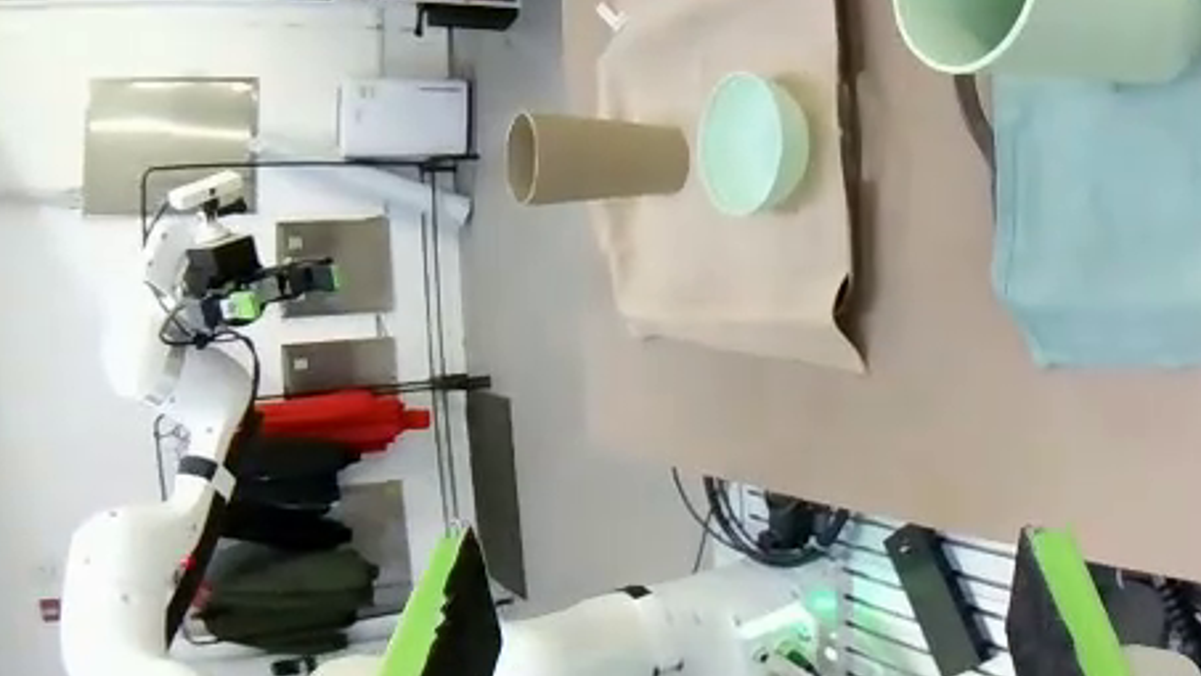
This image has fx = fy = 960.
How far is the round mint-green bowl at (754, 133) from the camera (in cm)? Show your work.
Actual span ≈ 10.9 cm
Edge pixels: (754, 75), (754, 213)
Span in pixels = 213 - 75 = 138 px
Distance = focal length × actual span / span in pixels = 960 × 10.9 / 138 = 75.8 cm
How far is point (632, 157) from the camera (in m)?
0.887
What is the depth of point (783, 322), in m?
0.759
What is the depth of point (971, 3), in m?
0.444
